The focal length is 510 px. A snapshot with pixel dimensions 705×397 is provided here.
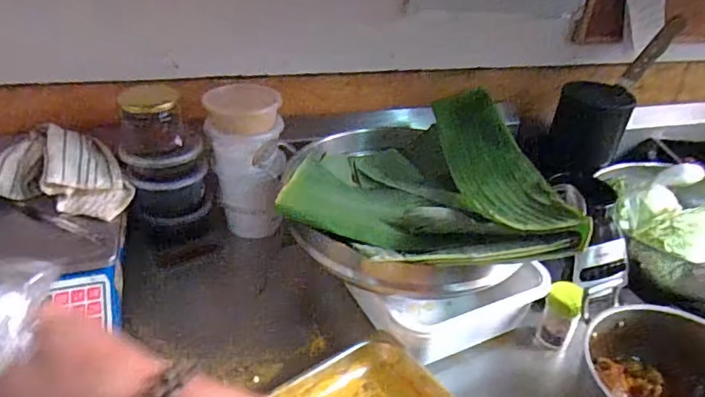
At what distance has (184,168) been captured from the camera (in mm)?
761

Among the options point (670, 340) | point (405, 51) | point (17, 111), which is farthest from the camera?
point (405, 51)

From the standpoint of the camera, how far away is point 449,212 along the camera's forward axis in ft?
2.090

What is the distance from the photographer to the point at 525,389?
0.702m

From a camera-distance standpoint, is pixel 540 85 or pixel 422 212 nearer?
pixel 422 212

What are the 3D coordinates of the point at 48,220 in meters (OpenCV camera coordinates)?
(-0.405, 0.029, 0.677)

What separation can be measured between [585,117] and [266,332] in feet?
2.275

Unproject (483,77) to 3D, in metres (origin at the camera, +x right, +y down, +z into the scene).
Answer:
(0.256, -0.236, 0.994)

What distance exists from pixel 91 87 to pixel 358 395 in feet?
1.997

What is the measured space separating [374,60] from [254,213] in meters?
0.348

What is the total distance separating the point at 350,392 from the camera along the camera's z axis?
594 millimetres

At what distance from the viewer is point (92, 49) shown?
787 mm

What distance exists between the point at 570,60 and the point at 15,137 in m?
0.964

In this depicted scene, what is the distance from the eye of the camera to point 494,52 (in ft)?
3.187

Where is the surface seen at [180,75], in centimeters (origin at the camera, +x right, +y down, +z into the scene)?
(-27.4, -19.6, 80.7)

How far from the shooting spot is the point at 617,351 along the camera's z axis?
612mm

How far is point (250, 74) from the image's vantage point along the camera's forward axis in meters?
0.846

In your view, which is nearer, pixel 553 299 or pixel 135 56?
pixel 553 299

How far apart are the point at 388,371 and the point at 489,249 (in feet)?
0.632

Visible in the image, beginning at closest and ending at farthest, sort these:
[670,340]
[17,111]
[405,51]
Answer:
1. [670,340]
2. [17,111]
3. [405,51]

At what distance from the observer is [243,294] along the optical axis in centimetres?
82.8

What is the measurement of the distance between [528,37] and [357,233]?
59.1 centimetres

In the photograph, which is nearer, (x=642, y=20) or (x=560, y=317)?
(x=560, y=317)
